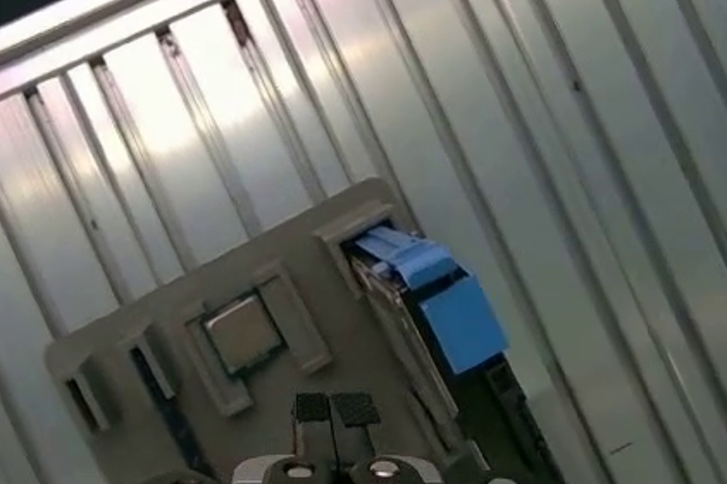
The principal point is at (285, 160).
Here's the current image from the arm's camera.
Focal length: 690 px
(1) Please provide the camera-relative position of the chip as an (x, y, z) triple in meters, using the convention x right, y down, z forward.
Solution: (-0.021, 0.091, 0.358)
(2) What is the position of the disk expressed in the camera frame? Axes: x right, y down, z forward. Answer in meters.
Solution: (0.050, 0.048, 0.220)
